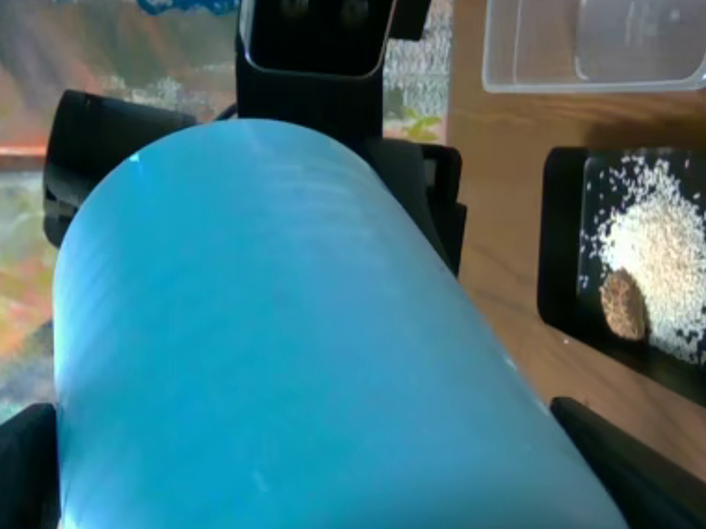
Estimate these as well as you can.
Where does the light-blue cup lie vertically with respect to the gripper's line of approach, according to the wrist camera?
1.1 inches up
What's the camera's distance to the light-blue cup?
2.4 inches
